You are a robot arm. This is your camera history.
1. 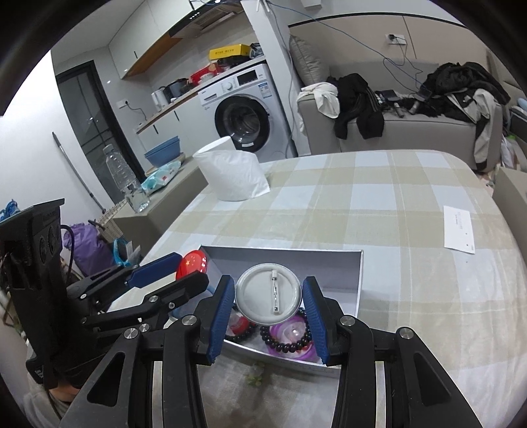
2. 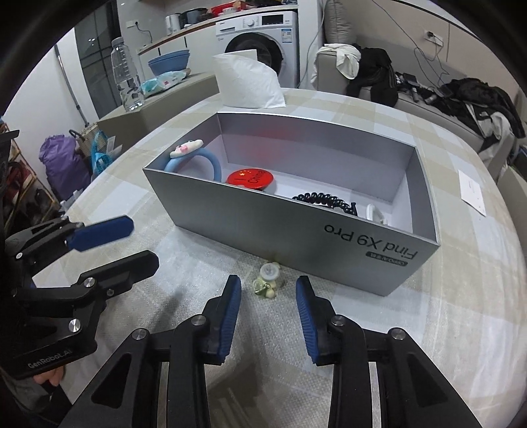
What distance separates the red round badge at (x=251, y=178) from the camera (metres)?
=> 0.175 meters
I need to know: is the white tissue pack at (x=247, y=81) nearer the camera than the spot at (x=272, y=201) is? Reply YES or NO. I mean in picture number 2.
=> NO
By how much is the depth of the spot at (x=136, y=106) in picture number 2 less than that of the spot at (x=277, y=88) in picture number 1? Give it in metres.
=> 0.756 meters
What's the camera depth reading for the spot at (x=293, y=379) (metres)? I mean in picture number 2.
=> 0.091 meters
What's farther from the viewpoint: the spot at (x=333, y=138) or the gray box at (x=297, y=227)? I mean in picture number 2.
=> The spot at (x=333, y=138)
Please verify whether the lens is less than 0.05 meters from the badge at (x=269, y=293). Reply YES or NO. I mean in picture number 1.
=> NO
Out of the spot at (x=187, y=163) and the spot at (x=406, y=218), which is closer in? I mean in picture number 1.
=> The spot at (x=406, y=218)
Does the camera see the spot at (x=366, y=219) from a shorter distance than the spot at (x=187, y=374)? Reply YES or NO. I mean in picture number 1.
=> NO
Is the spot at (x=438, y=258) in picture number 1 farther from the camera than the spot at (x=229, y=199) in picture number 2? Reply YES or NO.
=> YES
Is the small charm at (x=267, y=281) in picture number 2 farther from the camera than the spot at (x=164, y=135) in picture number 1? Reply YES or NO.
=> NO
